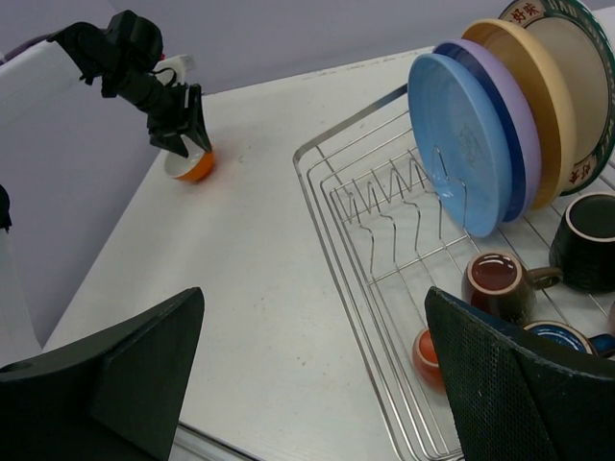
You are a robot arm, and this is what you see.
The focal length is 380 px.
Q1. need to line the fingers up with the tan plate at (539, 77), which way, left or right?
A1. right

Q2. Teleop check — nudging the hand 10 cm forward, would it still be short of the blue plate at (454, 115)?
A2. yes

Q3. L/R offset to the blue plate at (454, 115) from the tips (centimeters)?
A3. right by 15.4

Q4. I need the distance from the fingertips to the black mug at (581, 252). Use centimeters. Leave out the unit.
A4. 27.7

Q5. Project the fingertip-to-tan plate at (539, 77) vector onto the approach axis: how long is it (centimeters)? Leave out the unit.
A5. 20.4

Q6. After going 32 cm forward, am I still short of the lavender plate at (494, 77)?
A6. no

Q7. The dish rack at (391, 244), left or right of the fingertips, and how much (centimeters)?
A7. right by 10.2

